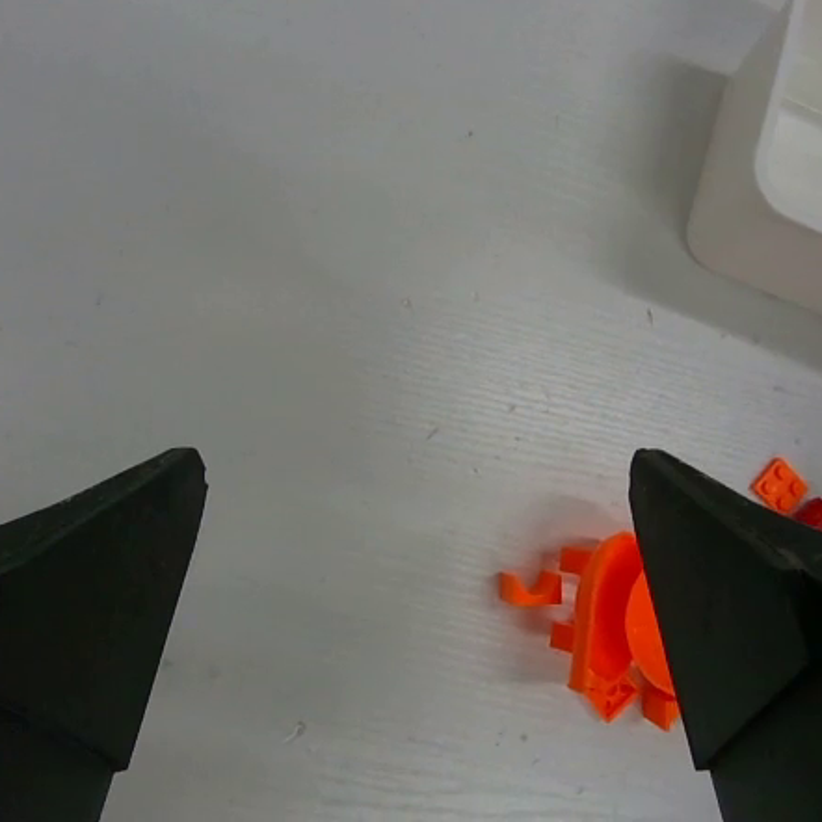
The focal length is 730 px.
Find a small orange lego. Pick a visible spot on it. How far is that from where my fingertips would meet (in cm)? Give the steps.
Where the fingertips would meet: pixel (425, 465), depth ≈ 14.9 cm
Small orange lego: pixel (778, 486), depth ≈ 26.4 cm
Ahead = object depth − fingertip depth = 26.4 − 14.9 = 11.5 cm
Right of the fingertips ≈ 12.4 cm
Down from the fingertips ≈ 2.0 cm
Distance = √(ahead² + right² + down²) = √(11.5² + 12.4² + 2.0²) = 17.0 cm
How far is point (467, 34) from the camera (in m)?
0.272
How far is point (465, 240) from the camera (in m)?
0.258
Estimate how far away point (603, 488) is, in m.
0.252
